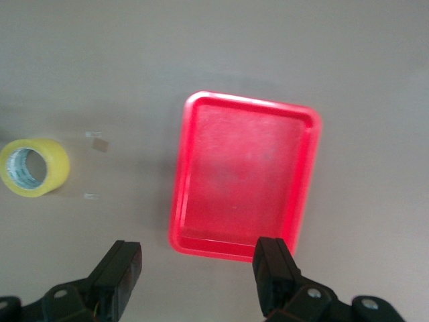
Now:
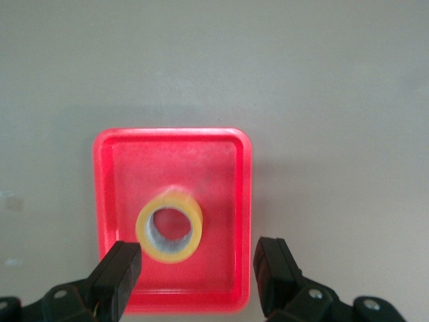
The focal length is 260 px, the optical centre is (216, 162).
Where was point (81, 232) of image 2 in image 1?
[154, 179]
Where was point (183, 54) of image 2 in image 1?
[273, 35]
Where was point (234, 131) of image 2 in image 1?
[309, 111]
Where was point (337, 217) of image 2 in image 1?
[376, 198]
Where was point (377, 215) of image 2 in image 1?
[409, 202]
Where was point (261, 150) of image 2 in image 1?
[324, 131]
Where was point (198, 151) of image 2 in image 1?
[270, 123]
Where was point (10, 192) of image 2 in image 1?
[98, 134]
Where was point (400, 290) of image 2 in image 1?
[415, 268]
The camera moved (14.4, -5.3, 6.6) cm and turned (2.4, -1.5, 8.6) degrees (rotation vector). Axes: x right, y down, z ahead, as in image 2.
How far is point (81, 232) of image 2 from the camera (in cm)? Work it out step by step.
Same point in image 1: (154, 179)
Lens distortion: small
With the camera's turn undone = (154, 179) rotated by (-2.4, 1.5, -8.6) degrees = (165, 198)
Disparity in x = 165 − 81 = 84 px
Pixels from centre = 165 − 216 = -51 px
Depth = (focal length × move right − pixels from centre × move ahead) ÷ disparity = (260 × 14.4 − (-51) × 6.6) ÷ 84 = (3744 − (-336.6)) ÷ 84 = 4080.6 ÷ 84 = 48.6 cm
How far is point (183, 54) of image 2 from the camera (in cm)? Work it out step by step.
Same point in image 1: (273, 35)
Lens distortion: small
With the camera's turn undone = (273, 35) rotated by (-2.4, 1.5, -8.6) degrees = (260, 40)
Disparity in x = 260 − 183 = 77 px
Pixels from centre = 260 − 216 = 44 px
Depth = (focal length × move right − pixels from centre × move ahead) ÷ disparity = (260 × 14.4 − 44 × 6.6) ÷ 77 = (3744 − 290.4) ÷ 77 = 3453.6 ÷ 77 = 44.9 cm
